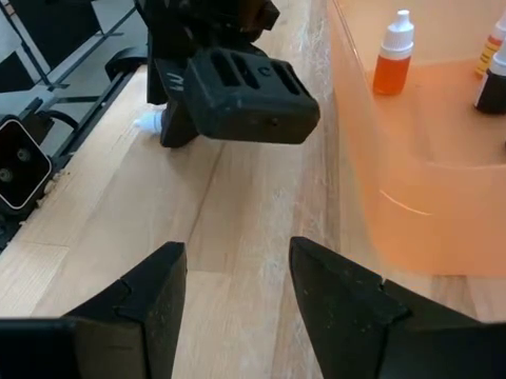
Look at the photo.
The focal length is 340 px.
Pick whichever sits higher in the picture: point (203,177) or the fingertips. point (203,177)
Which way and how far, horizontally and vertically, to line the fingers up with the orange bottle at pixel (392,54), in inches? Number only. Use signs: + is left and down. [-3.9, -2.4]
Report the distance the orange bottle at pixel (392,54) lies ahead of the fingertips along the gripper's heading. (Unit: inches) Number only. 4.7
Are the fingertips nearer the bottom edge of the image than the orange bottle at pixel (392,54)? yes
